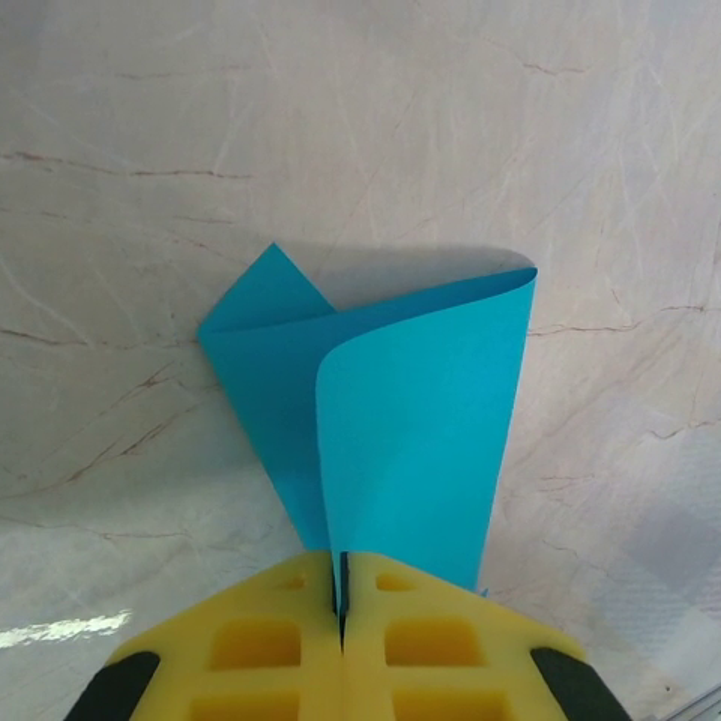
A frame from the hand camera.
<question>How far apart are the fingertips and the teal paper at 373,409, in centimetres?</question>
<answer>3.6</answer>
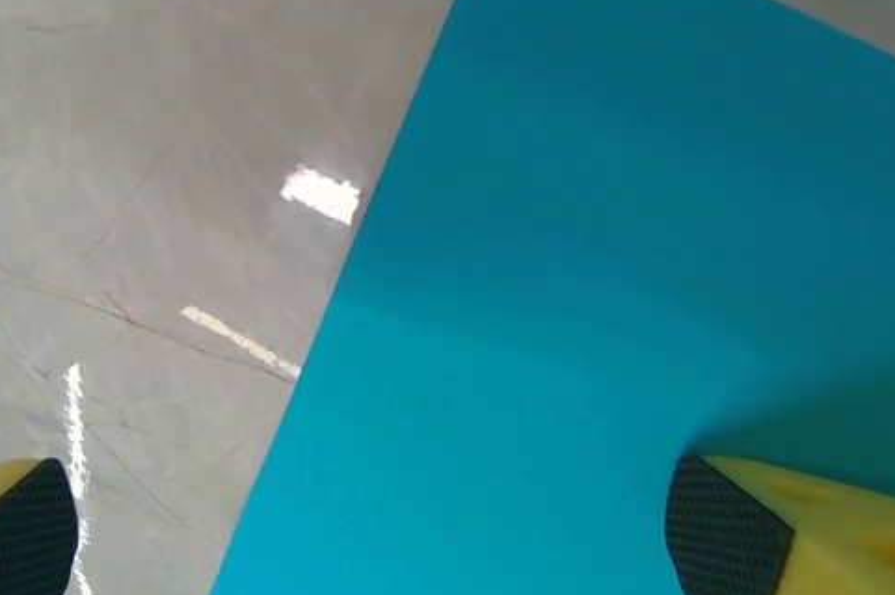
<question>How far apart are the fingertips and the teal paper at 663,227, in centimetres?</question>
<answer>4.8</answer>
